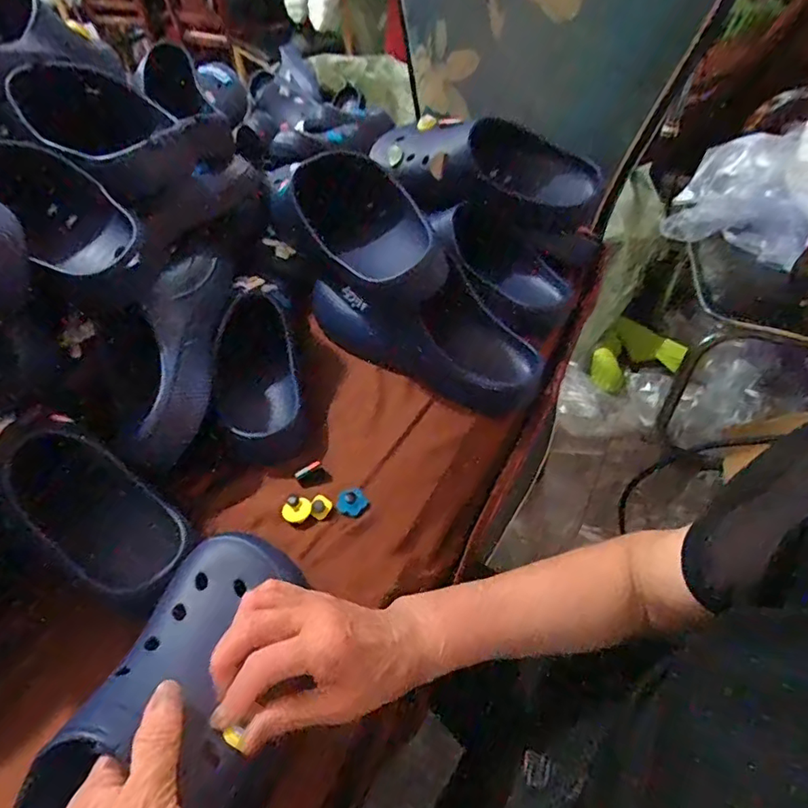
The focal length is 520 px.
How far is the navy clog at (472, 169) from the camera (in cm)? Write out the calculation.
Endpoints: (371, 148), (603, 189)
Real size ≈ 29.0 cm
Apparent size = √((603 − 371)² + (189 − 148)²) = 236 px
Distance = focal length × real size / apparent size = 520 × 29.0 / 236 = 63.9 cm
